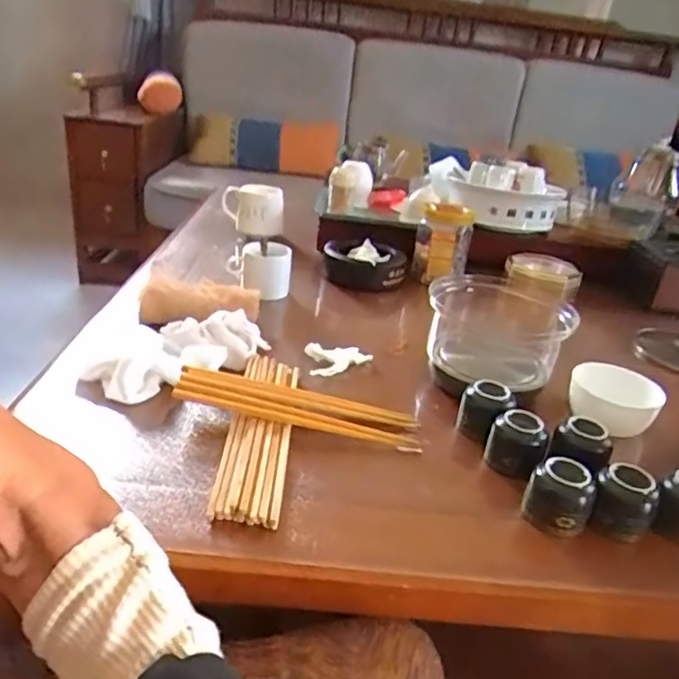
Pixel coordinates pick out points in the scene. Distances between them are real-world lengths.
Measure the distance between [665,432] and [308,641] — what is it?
507 millimetres

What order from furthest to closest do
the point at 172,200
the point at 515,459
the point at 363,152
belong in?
the point at 172,200 > the point at 363,152 > the point at 515,459

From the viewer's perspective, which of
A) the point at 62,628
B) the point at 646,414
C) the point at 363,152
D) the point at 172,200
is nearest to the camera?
the point at 62,628

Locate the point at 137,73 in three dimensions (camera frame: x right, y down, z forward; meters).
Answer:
(-0.770, -1.016, 2.253)

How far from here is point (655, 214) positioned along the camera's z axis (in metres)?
1.144

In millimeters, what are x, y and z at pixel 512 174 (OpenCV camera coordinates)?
(323, -309, 1105)

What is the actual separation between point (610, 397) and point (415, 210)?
561 mm

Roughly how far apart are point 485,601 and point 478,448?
17.6 cm

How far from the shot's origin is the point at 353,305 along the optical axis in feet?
3.073

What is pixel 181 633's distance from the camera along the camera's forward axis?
256mm

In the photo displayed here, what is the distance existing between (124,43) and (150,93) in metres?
0.313

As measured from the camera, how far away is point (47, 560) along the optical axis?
0.278 m

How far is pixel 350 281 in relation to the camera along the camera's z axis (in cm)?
96.5

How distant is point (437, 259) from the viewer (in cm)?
99.1

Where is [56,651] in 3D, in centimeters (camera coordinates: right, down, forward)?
(-12.8, 14.2, 26.8)

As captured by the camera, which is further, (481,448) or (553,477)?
(481,448)

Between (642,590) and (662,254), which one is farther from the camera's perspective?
(662,254)

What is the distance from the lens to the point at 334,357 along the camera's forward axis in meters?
0.700

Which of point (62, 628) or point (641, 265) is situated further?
point (641, 265)

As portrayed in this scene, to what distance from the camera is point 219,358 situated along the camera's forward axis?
64.2cm

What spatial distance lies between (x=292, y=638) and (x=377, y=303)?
2.009ft

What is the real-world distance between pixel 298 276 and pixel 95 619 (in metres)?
0.844

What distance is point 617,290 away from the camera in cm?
116.4
